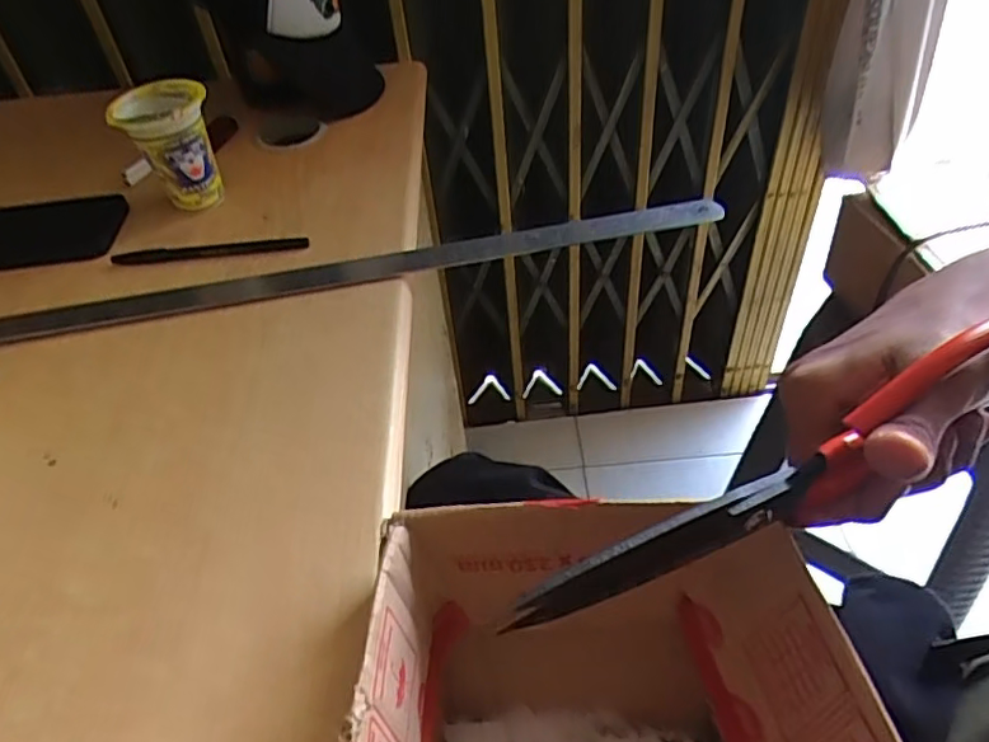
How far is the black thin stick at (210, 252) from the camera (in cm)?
50.5
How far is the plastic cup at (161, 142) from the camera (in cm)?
52.0
